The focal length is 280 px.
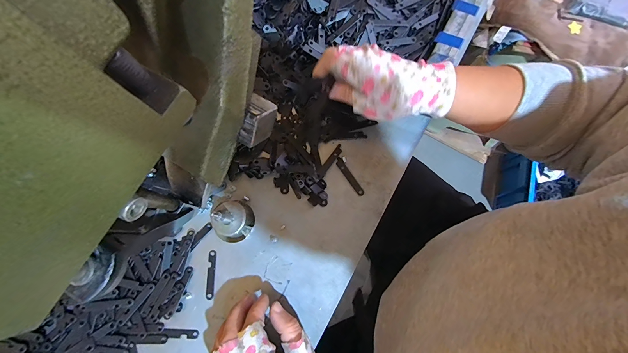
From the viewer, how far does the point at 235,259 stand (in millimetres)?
318

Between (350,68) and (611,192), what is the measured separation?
0.222 metres

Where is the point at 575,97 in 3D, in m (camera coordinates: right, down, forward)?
(0.252, -0.076, 0.260)

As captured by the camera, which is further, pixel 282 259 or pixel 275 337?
pixel 282 259

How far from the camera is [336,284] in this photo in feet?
1.009

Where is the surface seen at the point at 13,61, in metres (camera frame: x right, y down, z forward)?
(-0.058, -0.022, 0.054)

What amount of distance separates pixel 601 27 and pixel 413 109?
0.820 m

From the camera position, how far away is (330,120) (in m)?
0.350

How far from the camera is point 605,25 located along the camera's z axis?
697 millimetres

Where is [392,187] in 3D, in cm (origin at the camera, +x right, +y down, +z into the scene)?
(9.4, 1.3, 32.8)

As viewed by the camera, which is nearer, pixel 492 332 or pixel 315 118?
pixel 492 332

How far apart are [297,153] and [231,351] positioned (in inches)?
8.23

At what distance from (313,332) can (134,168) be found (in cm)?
27.0

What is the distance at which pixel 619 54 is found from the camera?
68.1 cm

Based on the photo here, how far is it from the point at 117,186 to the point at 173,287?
10.28 inches

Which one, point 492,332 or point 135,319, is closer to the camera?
point 492,332

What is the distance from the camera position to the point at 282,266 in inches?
12.35

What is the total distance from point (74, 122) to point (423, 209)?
1.595ft

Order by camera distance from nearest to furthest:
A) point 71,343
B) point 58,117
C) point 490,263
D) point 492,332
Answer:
point 58,117, point 492,332, point 490,263, point 71,343

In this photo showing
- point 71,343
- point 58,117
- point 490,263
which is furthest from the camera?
point 71,343

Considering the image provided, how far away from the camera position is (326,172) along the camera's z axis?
33.6 cm

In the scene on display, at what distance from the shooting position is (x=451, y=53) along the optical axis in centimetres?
34.4

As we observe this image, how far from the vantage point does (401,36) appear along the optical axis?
1.177 ft
